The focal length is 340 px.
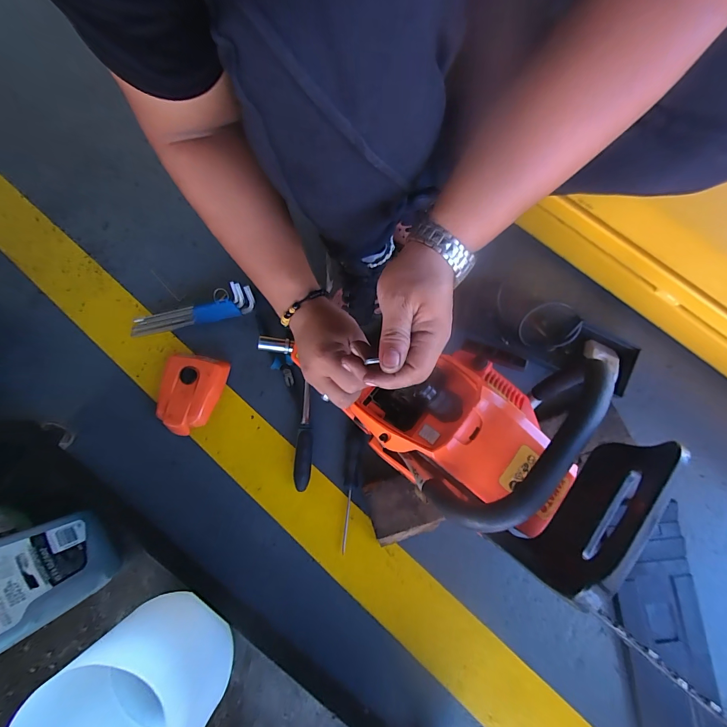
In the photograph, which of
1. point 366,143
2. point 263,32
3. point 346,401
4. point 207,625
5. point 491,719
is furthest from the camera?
point 491,719

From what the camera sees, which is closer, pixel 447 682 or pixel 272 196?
pixel 272 196

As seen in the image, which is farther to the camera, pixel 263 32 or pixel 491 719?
pixel 491 719

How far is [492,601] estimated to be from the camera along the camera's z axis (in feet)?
1.714

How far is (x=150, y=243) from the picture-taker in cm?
64.1

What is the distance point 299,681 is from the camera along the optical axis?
0.446 m

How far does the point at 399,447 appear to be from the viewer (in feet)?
1.250

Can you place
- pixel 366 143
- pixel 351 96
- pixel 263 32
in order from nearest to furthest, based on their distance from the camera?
pixel 263 32
pixel 351 96
pixel 366 143

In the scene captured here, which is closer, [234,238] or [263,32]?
[263,32]

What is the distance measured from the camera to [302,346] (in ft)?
1.203

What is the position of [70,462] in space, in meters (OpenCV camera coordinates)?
(-0.457, 0.155, 0.538)

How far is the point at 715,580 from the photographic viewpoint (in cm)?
52.4

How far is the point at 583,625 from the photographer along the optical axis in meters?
0.524

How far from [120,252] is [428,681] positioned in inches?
34.52

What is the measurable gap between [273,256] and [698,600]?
765 millimetres

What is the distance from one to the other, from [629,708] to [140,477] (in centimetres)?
81.0

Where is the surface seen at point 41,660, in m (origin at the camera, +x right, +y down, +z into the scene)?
(-0.429, 0.396, 0.458)

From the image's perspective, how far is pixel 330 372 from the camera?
34.5cm

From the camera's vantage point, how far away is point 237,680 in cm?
45.6

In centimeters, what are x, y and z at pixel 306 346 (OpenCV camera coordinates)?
(-5.9, -1.7, 36.1)

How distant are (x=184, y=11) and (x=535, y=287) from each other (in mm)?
600

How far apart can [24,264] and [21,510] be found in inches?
17.00

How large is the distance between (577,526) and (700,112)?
392 millimetres
